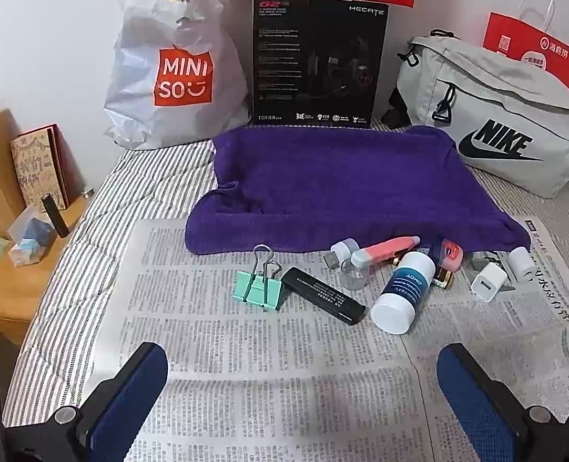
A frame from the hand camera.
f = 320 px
**Question:** Where along the depth axis is the pink tube located at (386, 250), counting from the camera?
**Answer:** approx. 0.299 m

**Question:** Tell me how far into the scene the teal binder clip located at (259, 288) sits, measured from the camera.
**Answer:** approx. 0.280 m

**Question:** Which is nearer in depth, the black stick located at (323, 295) or the purple towel located at (339, 187)?
**Answer:** the black stick

**Question:** Which would the camera see as farther away: the black box marked Hecate located at (318, 62) or the white Miniso bag located at (171, 62)?
**Answer:** the black box marked Hecate

